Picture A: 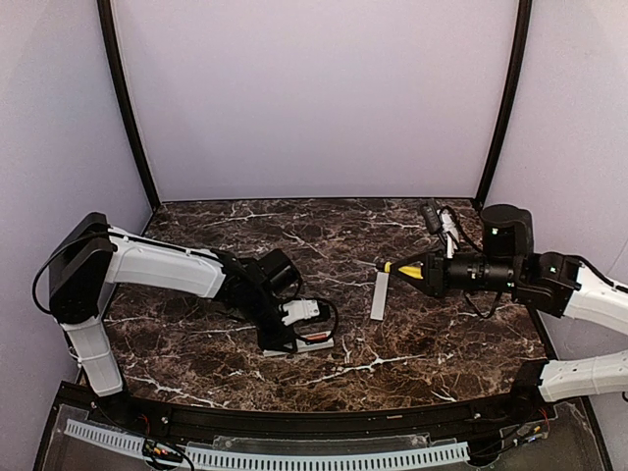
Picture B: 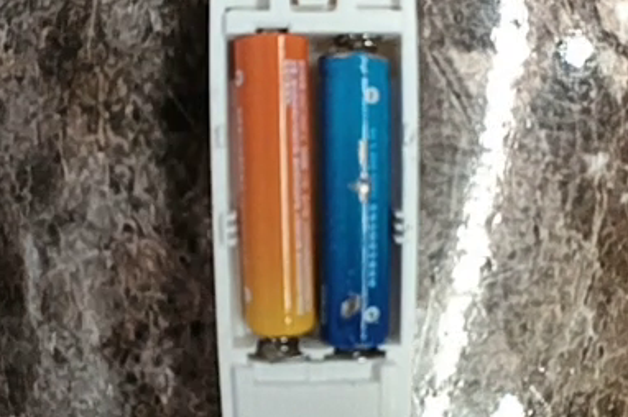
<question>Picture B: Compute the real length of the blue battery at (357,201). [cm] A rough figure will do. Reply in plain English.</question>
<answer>It's 4 cm long.</answer>
